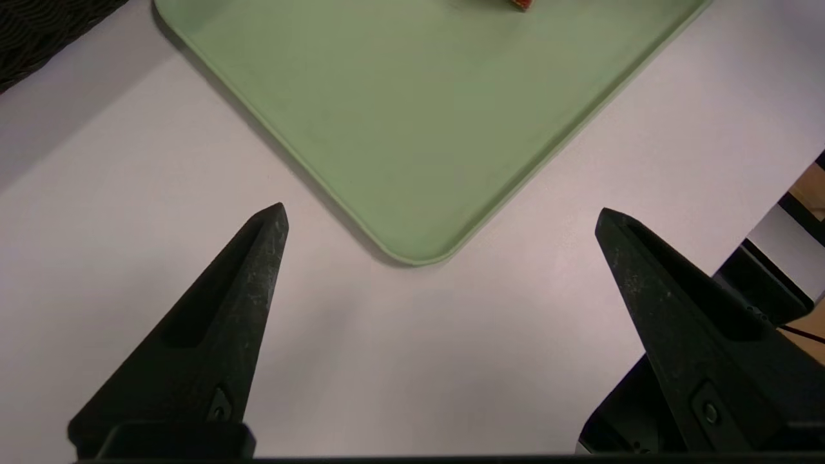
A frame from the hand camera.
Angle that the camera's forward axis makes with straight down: 9 deg
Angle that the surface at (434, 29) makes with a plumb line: 90 deg
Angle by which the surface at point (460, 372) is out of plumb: 90 deg
